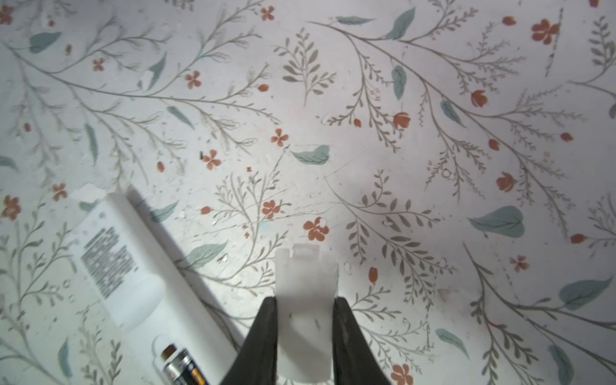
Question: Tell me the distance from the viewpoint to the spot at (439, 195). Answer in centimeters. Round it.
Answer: 15 cm.

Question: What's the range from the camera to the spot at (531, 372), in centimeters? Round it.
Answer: The spot at (531, 372) sits about 13 cm away.

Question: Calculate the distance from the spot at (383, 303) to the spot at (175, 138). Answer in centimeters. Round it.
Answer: Straight line: 19 cm.

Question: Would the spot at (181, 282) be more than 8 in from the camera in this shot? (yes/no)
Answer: No.

